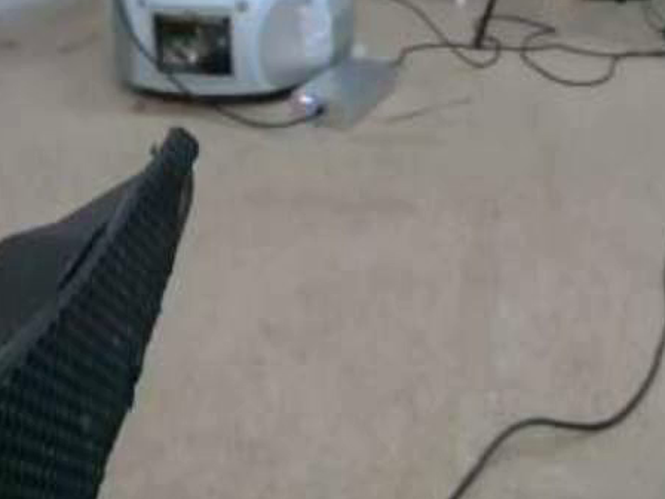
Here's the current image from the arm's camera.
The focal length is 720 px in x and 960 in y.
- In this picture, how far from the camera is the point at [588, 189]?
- Roughly 1189mm.
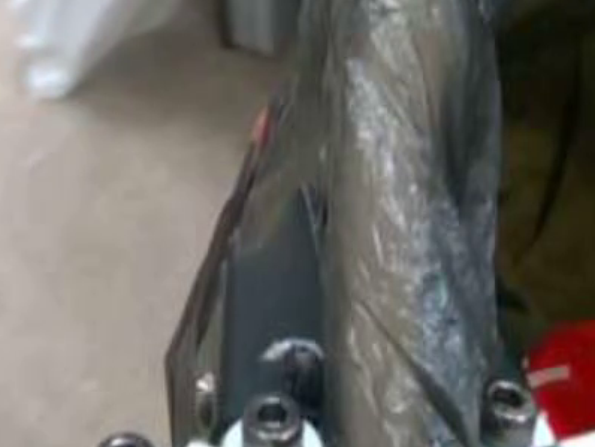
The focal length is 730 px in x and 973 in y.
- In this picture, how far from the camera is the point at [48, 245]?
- Roughly 668mm.
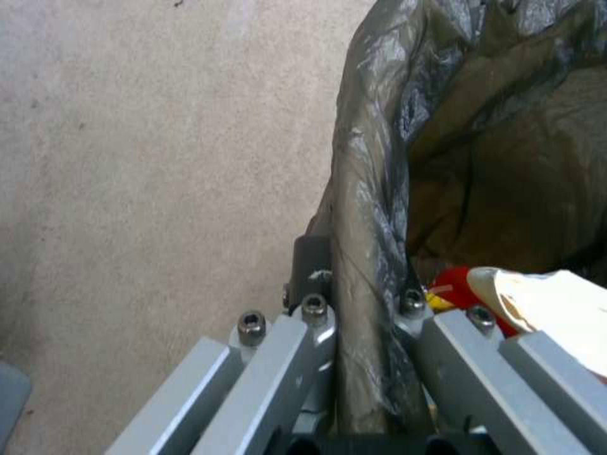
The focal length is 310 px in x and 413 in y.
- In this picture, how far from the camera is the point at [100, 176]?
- Roughly 468mm.
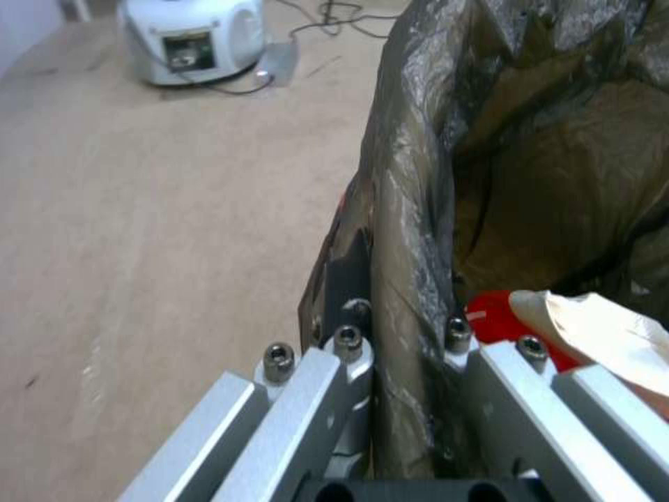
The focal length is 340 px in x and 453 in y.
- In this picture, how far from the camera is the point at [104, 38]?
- Roughly 1597mm.
